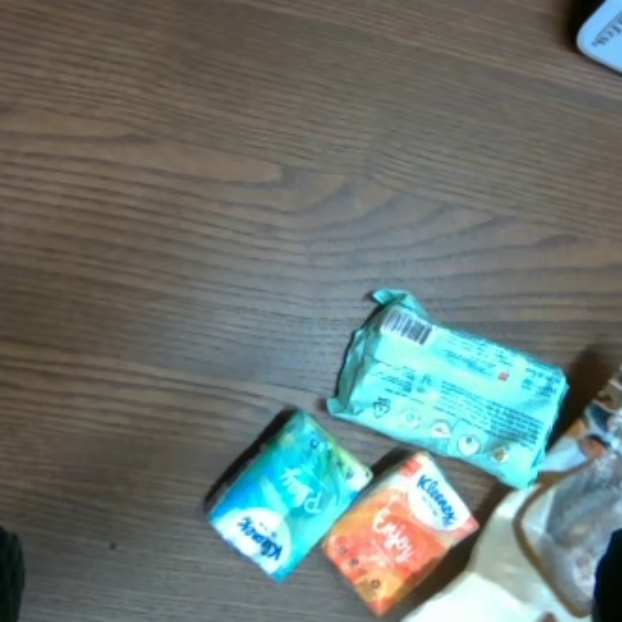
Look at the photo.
[request] gap between jaw tips and the pale green wipes packet? Answer in meters. Reply in plain English.
[reply] The Euclidean distance from the gripper fingertips to the pale green wipes packet is 0.246 m.
